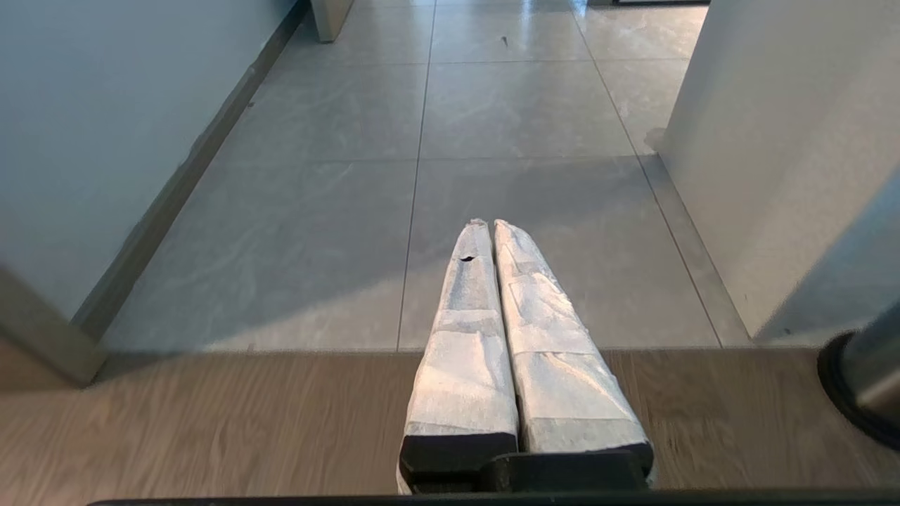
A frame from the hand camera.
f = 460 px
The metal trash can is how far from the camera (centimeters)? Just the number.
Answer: 75.2
